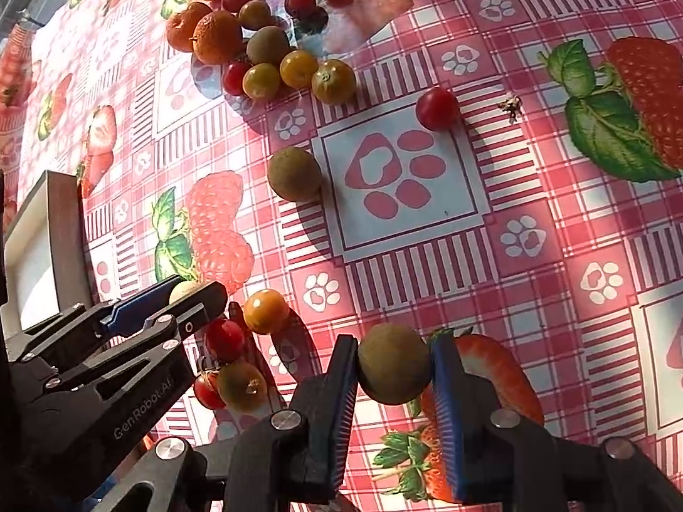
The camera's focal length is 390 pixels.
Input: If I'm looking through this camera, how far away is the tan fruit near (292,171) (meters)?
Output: Roughly 0.168 meters from the viewpoint.
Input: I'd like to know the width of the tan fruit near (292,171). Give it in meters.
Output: Close to 0.026 meters.
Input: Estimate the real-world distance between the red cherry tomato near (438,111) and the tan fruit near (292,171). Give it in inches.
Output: Close to 2.8 inches.
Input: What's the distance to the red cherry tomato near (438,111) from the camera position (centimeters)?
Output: Around 15.9 centimeters.
